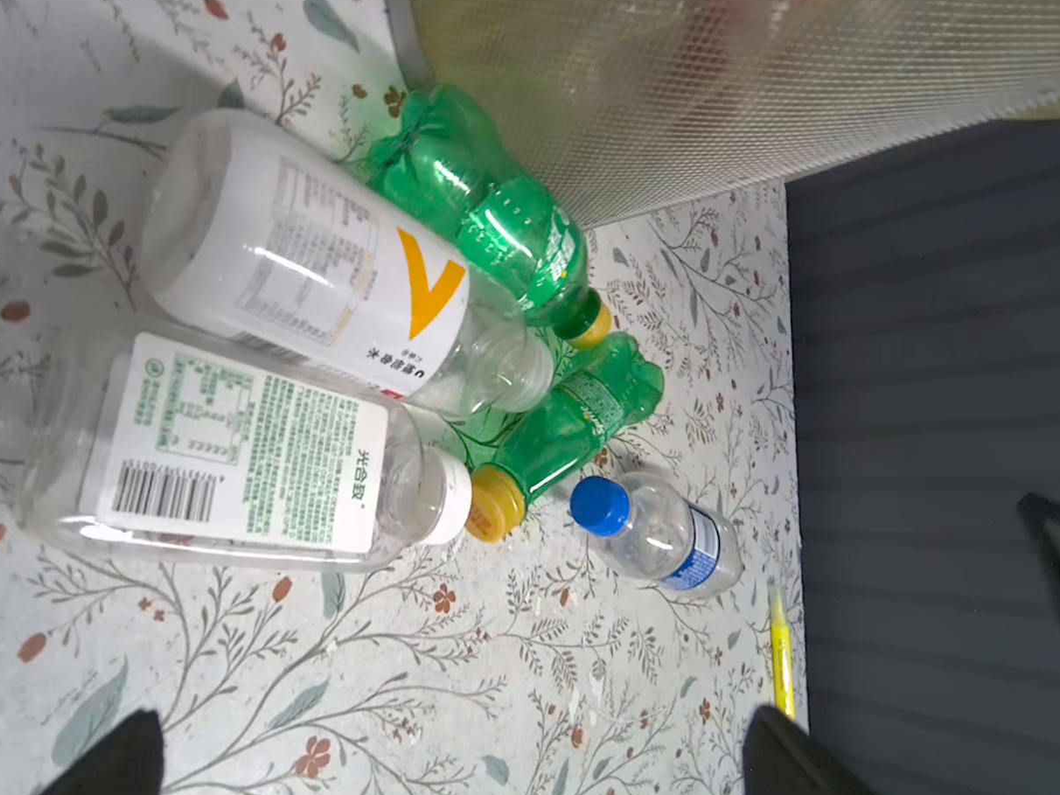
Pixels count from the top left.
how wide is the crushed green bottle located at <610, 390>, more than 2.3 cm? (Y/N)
Y
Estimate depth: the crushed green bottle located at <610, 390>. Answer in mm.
The depth is 310 mm.
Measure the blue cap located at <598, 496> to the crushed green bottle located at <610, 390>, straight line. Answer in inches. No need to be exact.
They're about 2 in apart.
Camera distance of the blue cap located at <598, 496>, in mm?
Roughly 332 mm.
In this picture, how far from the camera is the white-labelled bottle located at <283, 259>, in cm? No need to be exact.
The camera is 18 cm from the white-labelled bottle located at <283, 259>.
